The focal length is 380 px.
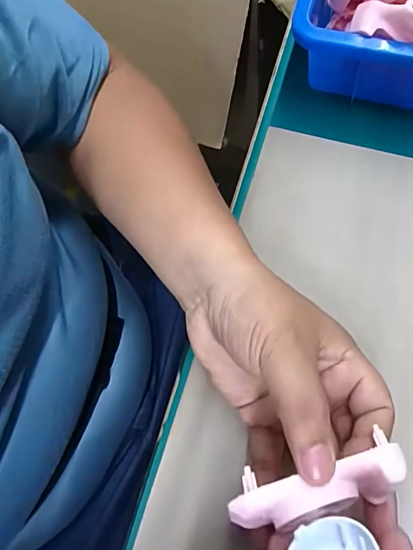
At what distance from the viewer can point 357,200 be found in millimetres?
281

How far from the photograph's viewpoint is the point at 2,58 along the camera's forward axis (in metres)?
0.208

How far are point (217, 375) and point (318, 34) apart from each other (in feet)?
0.777

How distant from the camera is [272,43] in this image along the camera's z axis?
46.5 centimetres

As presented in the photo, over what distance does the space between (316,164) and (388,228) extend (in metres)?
0.079

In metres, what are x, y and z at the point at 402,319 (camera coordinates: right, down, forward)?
(0.149, 0.031, 0.262)

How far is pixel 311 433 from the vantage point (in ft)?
0.546

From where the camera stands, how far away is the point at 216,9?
397mm

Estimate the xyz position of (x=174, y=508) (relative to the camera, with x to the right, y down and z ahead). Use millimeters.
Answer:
(-11, 145, 282)

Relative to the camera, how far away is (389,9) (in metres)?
0.211

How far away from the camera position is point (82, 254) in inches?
13.17

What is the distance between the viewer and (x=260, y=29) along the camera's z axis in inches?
17.57

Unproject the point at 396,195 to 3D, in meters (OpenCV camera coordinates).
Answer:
(0.157, -0.065, 0.275)

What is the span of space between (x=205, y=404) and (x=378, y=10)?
0.295 meters

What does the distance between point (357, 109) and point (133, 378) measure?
32.3cm

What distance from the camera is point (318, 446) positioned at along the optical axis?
0.166m
